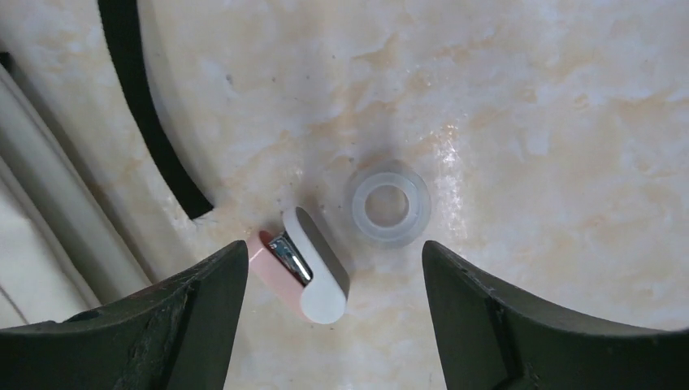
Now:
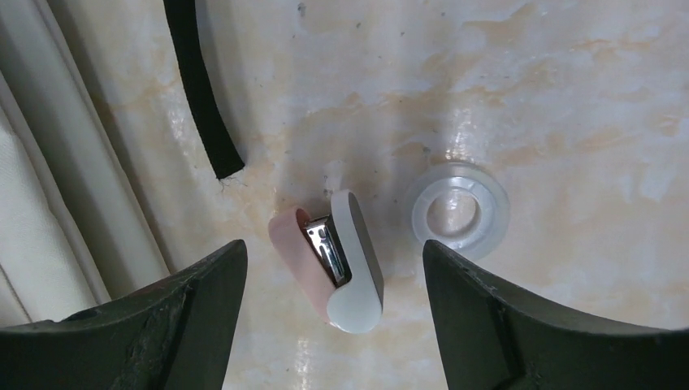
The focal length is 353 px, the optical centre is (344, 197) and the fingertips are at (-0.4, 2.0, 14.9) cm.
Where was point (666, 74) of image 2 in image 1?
[511, 58]
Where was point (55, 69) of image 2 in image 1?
[54, 166]
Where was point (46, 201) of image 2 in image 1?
[60, 269]
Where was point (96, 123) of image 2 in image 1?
[91, 201]
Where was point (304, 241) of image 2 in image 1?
[272, 256]
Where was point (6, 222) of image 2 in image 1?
[31, 289]
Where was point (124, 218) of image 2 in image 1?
[125, 271]
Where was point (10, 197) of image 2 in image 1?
[32, 268]
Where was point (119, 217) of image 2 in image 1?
[120, 272]
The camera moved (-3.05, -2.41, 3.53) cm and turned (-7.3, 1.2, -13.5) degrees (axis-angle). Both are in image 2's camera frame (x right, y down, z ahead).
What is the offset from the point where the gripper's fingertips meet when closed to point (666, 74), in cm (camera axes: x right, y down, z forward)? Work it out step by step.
Match in image 1: (511, 58)
Lens distortion: small
With the camera's turn undone = (511, 58) rotated by (7.3, -1.2, 13.5) degrees = (545, 50)
Shift in x = 545 - 666 = -121 px
Pixels from centre = 545 - 344 = 201 px
Depth = (focal length * move right - pixels from centre * move ahead) / shift = (353 * (-3.05) - 201 * 3.53) / (-121) = (-1076.65 - 709.53) / (-121) = -1786.18 / (-121) = 14.8 cm
Right of the camera ≈ 13.7 cm
Down from the camera ≈ -5.2 cm
Offset = (right, down, depth) - fingertips = (13.7, -5.2, 14.8) - (-0.4, 2.0, 14.9) = (14.1, -7.2, -0.1) cm
Is that point where the fingertips would close? no
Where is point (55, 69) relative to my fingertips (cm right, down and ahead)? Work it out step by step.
Match in image 1: (54, 166)
Lens distortion: small
With the camera's turn undone = (54, 166) rotated by (7.3, -1.2, 13.5) degrees = (53, 47)
Shift in y = 47 - 69 = -22 px
Pixels from centre = 47 - 197 = -150 px
Depth = (focal length * move down - pixels from centre * move ahead) / shift = (353 * (-2.41) - (-150) * 3.53) / (-22) = (-850.73 - (-529.5)) / (-22) = -321.23 / (-22) = 14.6 cm
Right of the camera ≈ -12.2 cm
Down from the camera ≈ -5.4 cm
Offset = (right, down, depth) - fingertips = (-12.2, -5.4, 14.6) - (-0.4, 2.0, 14.9) = (-11.8, -7.4, -0.3) cm
Is that point where the fingertips would close? no
